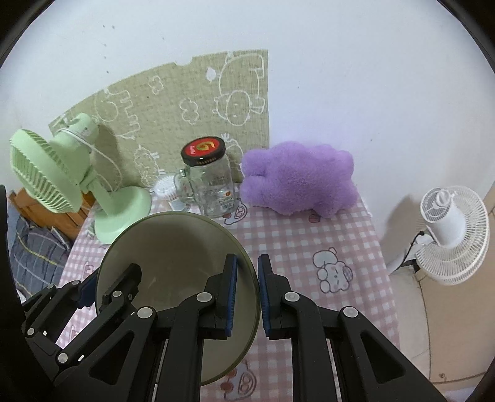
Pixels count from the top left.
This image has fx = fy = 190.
sensor-to-fluffy purple plush cushion distance = 31.1 centimeters
width (the fluffy purple plush cushion) = 12.6 centimeters
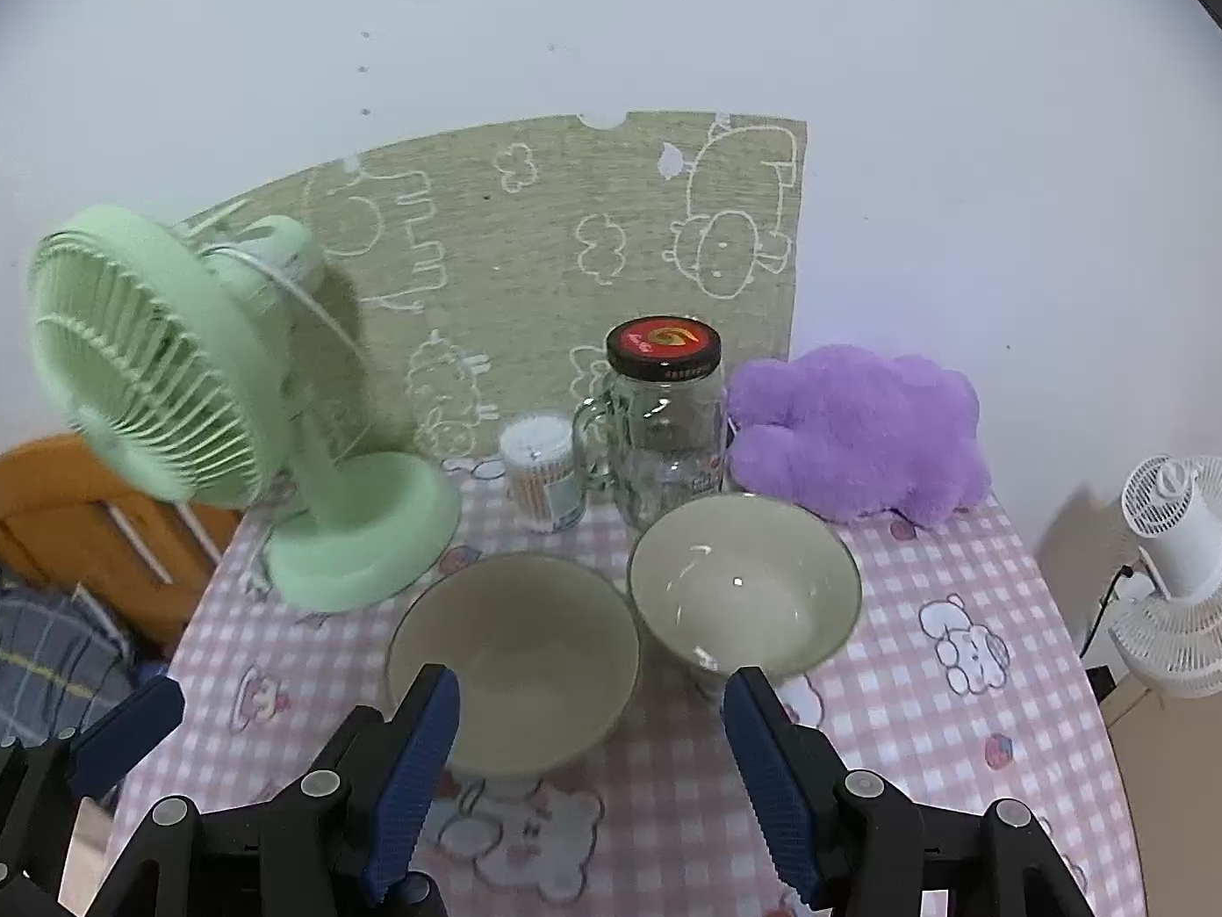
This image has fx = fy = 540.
sensor-to-purple plush toy distance = 34.8 centimeters
width (the cotton-swab tub) = 5.3 centimeters
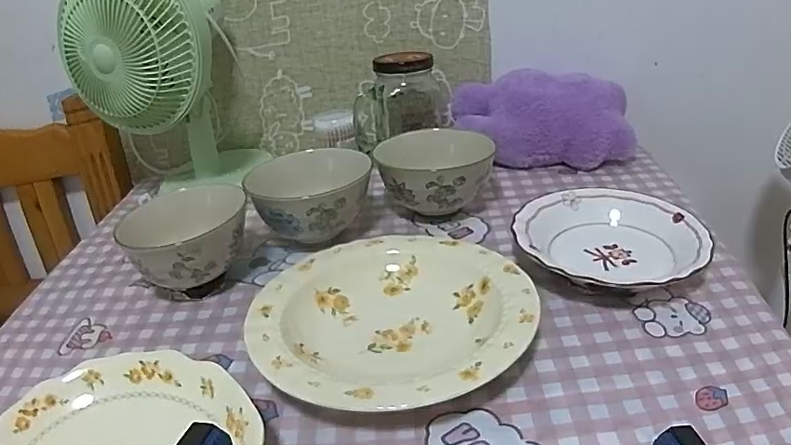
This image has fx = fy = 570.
sensor-to-round cream flowered plate distance = 43.0 centimeters
